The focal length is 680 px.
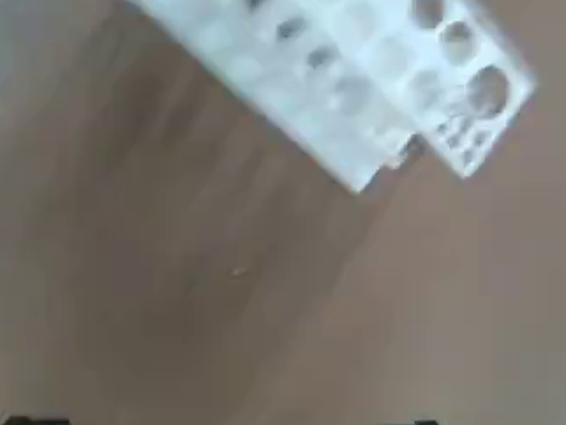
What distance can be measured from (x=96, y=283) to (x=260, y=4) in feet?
0.656

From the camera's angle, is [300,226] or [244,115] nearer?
[244,115]

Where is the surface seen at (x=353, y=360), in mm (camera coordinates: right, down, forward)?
(53, 111, 512)

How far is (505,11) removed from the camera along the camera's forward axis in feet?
1.651

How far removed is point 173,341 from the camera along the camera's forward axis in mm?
451

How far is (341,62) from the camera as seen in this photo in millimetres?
450

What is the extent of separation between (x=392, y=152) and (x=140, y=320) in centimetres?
20.5

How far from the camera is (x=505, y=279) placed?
0.555 m

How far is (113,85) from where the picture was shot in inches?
15.85

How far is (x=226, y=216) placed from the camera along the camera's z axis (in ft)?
1.471

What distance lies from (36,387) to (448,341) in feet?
1.024

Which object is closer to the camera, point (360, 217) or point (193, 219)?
point (193, 219)

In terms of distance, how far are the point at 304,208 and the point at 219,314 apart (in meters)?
0.092

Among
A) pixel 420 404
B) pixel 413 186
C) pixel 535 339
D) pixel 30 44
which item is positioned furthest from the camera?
pixel 535 339

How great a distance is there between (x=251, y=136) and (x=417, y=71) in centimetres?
12.2

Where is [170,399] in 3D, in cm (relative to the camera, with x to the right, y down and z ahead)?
(-7.6, 12.6, 45.8)

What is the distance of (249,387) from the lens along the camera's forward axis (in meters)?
0.481

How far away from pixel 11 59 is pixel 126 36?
66 millimetres

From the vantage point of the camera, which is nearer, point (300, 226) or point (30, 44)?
point (30, 44)

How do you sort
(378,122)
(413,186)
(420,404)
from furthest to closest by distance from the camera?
(420,404)
(413,186)
(378,122)

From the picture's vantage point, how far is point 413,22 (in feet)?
1.191

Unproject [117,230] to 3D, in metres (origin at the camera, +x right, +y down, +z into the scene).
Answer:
(-0.103, 0.011, 0.421)

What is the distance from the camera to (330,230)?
1.579 ft
